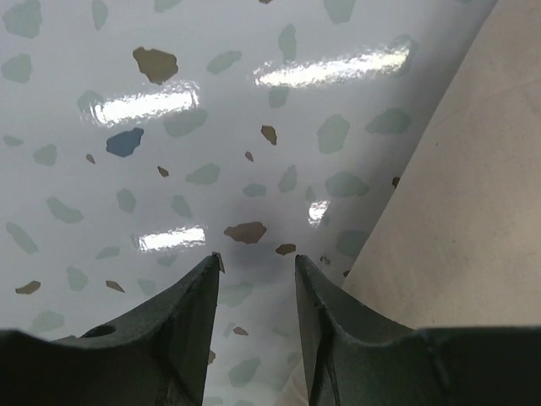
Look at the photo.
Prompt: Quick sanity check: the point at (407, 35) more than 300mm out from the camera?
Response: nope

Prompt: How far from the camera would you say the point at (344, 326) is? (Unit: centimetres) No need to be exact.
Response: ~7cm

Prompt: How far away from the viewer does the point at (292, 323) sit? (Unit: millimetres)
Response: ~184mm

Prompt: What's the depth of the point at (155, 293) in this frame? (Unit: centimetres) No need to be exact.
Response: ~18cm

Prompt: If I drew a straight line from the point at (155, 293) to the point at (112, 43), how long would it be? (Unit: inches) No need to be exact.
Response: ~5in

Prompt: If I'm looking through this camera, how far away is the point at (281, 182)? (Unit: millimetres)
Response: ~162mm

